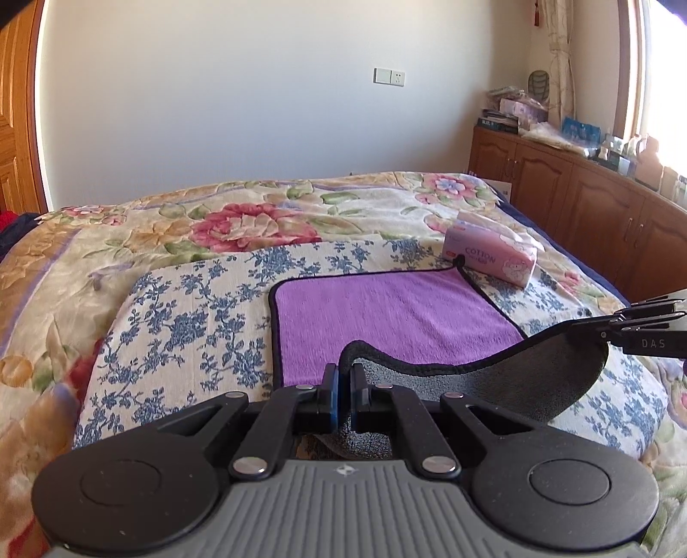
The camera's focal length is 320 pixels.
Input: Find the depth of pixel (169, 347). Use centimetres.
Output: 30.9 centimetres
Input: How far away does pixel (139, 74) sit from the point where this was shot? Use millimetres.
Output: 1010 millimetres
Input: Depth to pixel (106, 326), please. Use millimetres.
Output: 352 millimetres
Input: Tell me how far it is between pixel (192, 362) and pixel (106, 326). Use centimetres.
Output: 18.9 centimetres
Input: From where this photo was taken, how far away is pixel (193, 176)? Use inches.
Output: 55.8 inches
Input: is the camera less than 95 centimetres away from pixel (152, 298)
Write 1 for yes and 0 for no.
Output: 1
